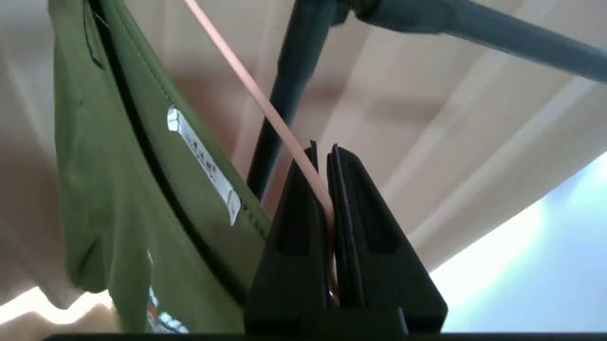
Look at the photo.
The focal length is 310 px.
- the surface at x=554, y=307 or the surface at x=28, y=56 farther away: surface at x=554, y=307
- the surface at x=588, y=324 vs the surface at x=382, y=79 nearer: surface at x=382, y=79
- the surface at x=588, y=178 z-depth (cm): 61.9
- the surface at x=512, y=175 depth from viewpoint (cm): 65.9
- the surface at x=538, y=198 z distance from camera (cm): 70.9
